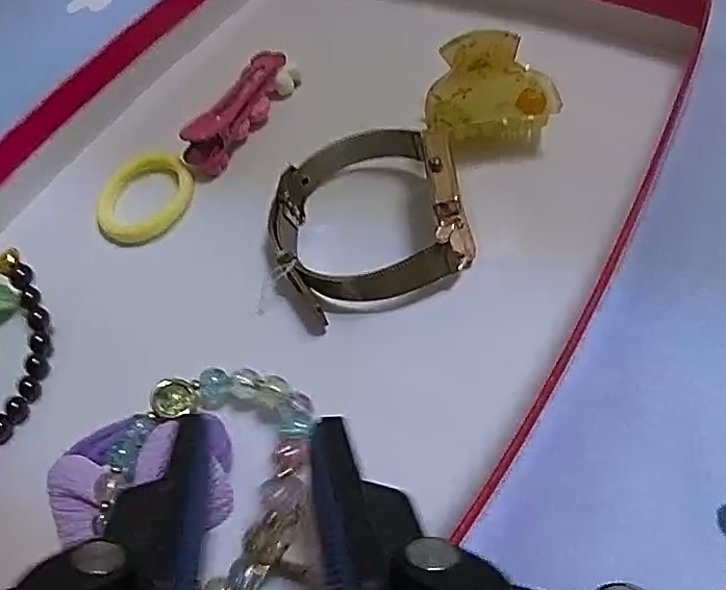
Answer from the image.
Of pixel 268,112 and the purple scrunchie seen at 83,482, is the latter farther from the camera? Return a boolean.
false
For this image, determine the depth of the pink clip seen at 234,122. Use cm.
21.7 cm
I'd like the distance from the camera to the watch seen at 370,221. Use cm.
18.9 cm
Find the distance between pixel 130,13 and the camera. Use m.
0.302 m
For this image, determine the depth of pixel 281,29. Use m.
0.258 m
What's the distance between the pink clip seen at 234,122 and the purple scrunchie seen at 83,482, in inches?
5.3 in
